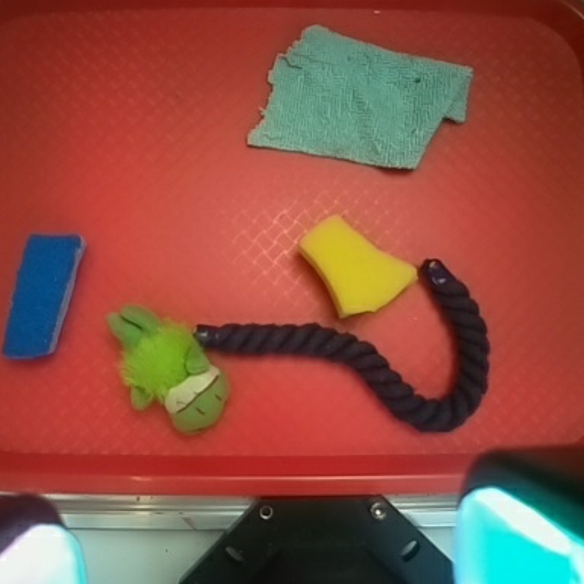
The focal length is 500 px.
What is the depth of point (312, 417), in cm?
27.7
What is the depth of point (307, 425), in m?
0.276
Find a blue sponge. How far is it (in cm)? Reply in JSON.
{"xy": [49, 263], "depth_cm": 27.3}
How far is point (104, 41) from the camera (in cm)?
29.3
